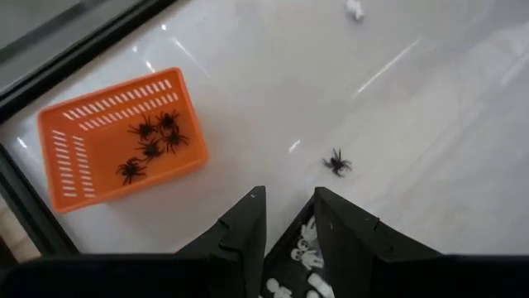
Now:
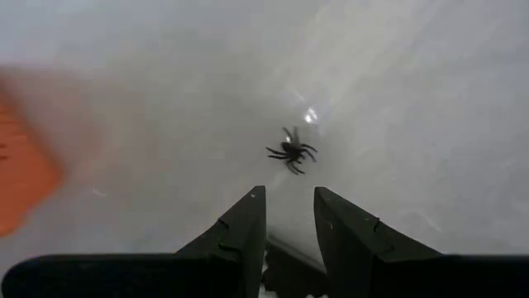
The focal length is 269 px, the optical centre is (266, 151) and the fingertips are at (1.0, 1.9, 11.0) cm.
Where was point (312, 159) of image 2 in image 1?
[349, 168]
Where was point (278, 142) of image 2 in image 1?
[328, 157]
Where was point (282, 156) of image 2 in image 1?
[330, 166]
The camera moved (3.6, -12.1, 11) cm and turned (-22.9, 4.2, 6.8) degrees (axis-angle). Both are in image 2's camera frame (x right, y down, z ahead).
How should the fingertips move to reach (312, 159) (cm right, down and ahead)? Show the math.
In image 1: (349, 168)
Lens distortion: small
Corrected for the turn = (349, 168) rotated by (22.9, -4.2, -6.8) degrees = (327, 48)
Shift in y = 48 - 159 = -111 px
Pixels from centre = 48 - 151 = -103 px
Depth = (focal length * move down - pixels from centre * move ahead) / shift = (269 * (-12.1) - (-103) * 11) / (-111) = (-3254.9 - (-1133)) / (-111) = -2121.9 / (-111) = 19.1 cm
Right of the camera = (x - centre x) * depth / focal length = (312 - 266) * 19.1 / 269 = 3.3 cm
Down from the camera = (y - centre y) * depth / focal length = (159 - 151) * 19.1 / 269 = 0.6 cm
Offset = (right, down, depth) - fingertips = (3.3, 0.6, 19.1) - (1.0, 1.9, 11.0) = (2.3, -1.3, 8.1) cm
Between the fingers? no
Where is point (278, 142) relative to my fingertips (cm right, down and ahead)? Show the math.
In image 1: (328, 157)
Lens distortion: small
Corrected for the turn = (328, 157) rotated by (22.9, -4.2, -6.8) degrees = (305, 38)
Shift in y = 38 - 142 = -104 px
Pixels from centre = 38 - 151 = -113 px
Depth = (focal length * move down - pixels from centre * move ahead) / shift = (269 * (-12.1) - (-113) * 11) / (-104) = (-3254.9 - (-1243)) / (-104) = -2011.9 / (-104) = 19.3 cm
Right of the camera = (x - centre x) * depth / focal length = (278 - 266) * 19.3 / 269 = 0.9 cm
Down from the camera = (y - centre y) * depth / focal length = (142 - 151) * 19.3 / 269 = -0.6 cm
Offset = (right, down, depth) - fingertips = (0.9, -0.6, 19.3) - (1.0, 1.9, 11.0) = (-0.1, -2.5, 8.3) cm
Between the fingers? no
